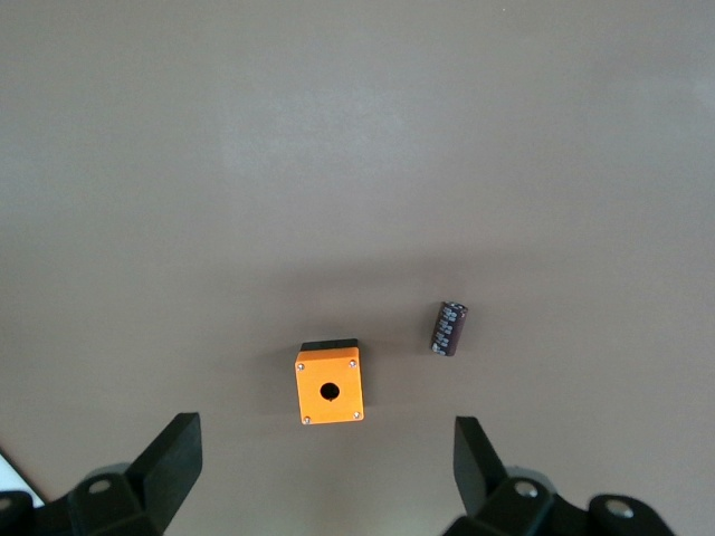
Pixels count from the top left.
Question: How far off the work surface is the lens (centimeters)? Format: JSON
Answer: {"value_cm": 51.7}

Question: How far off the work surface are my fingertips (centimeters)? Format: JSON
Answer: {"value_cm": 36.8}

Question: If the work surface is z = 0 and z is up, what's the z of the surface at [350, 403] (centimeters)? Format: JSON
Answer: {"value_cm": 6.1}

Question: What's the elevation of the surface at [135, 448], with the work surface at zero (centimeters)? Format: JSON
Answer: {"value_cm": 0.0}

